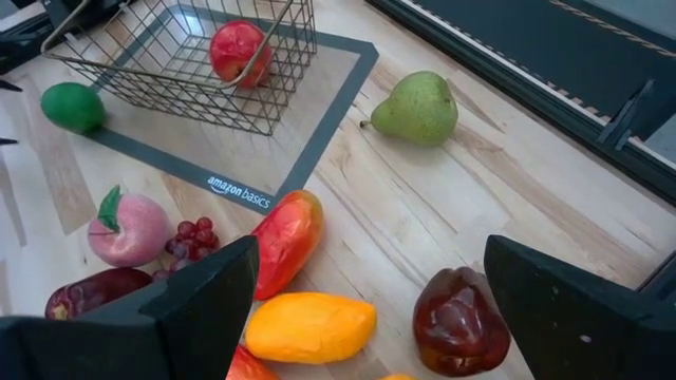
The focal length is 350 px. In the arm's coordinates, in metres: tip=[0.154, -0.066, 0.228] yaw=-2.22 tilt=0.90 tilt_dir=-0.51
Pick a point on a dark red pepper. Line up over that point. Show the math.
Dark red pepper: at (76, 299)
Going straight down, the gripper lands at: (397, 342)
Offset right in the picture ≈ -0.269 m
Offset up in the picture ≈ 0.028 m
Picture right, in the arm's axes = (cos(yaw), sin(yaw)) = (cos(-2.22), sin(-2.22)) = (-0.605, -0.797)
Picture up, in the arm's axes = (-sin(yaw), cos(yaw)) = (0.797, -0.605)
Move = offset right * picture right + offset up * picture up = -0.269 * (-0.605, -0.797) + 0.028 * (0.797, -0.605) = (0.185, 0.197) m
Goal = tip + move = (0.154, -0.066) + (0.185, 0.197) = (0.339, 0.131) m
Distance to move = sqrt(0.185^2 + 0.197^2) = 0.270 m
Lined up before the move (within 0.02 m)? 0.270 >= 0.02, so no
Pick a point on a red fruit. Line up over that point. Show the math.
Red fruit: at (238, 38)
Going straight down, the gripper lands at: (397, 342)
Offset right in the picture ≈ -0.163 m
Offset up in the picture ≈ 0.334 m
Picture right, in the arm's axes = (cos(yaw), sin(yaw)) = (cos(-2.22), sin(-2.22)) = (-0.605, -0.797)
Picture up, in the arm's axes = (-sin(yaw), cos(yaw)) = (0.797, -0.605)
Move = offset right * picture right + offset up * picture up = -0.163 * (-0.605, -0.797) + 0.334 * (0.797, -0.605) = (0.365, -0.072) m
Goal = tip + move = (0.154, -0.066) + (0.365, -0.072) = (0.519, -0.138) m
Distance to move = sqrt(0.365^2 + (-0.072)^2) = 0.372 m
Lined up before the move (within 0.02 m)? 0.372 >= 0.02, so no
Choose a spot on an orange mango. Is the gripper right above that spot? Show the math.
Orange mango: at (311, 327)
Going straight down, the gripper lands at: (397, 342)
Offset right in the picture ≈ -0.068 m
Offset up in the picture ≈ 0.007 m
Picture right, in the arm's axes = (cos(yaw), sin(yaw)) = (cos(-2.22), sin(-2.22)) = (-0.605, -0.797)
Picture up, in the arm's axes = (-sin(yaw), cos(yaw)) = (0.797, -0.605)
Move = offset right * picture right + offset up * picture up = -0.068 * (-0.605, -0.797) + 0.007 * (0.797, -0.605) = (0.047, 0.050) m
Goal = tip + move = (0.154, -0.066) + (0.047, 0.050) = (0.201, -0.016) m
Distance to move = sqrt(0.047^2 + 0.050^2) = 0.069 m
Lined up (within 0.02 m)? 0.069 >= 0.02, so no
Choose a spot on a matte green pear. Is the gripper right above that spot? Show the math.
Matte green pear: at (414, 116)
Going straight down, the gripper lands at: (397, 342)
Offset right in the picture ≈ 0.036 m
Offset up in the picture ≈ 0.209 m
Picture right, in the arm's axes = (cos(yaw), sin(yaw)) = (cos(-2.22), sin(-2.22)) = (-0.605, -0.797)
Picture up, in the arm's axes = (-sin(yaw), cos(yaw)) = (0.797, -0.605)
Move = offset right * picture right + offset up * picture up = 0.036 * (-0.605, -0.797) + 0.209 * (0.797, -0.605) = (0.145, -0.155) m
Goal = tip + move = (0.154, -0.066) + (0.145, -0.155) = (0.299, -0.221) m
Distance to move = sqrt(0.145^2 + (-0.155)^2) = 0.212 m
Lined up (within 0.02 m)? 0.212 >= 0.02, so no
